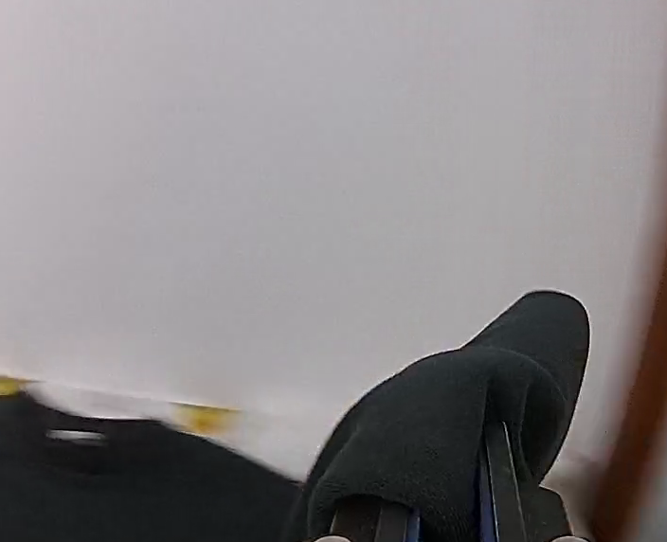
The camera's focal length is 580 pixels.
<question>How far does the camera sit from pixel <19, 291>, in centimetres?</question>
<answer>54.5 cm</answer>
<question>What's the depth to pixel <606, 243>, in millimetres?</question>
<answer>506 mm</answer>
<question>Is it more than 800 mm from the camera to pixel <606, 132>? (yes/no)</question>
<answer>No</answer>
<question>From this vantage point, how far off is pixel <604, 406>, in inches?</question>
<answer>21.9 in</answer>
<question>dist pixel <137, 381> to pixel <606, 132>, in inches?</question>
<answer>20.1 in</answer>
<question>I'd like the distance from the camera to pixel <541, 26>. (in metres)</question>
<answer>0.453 m</answer>
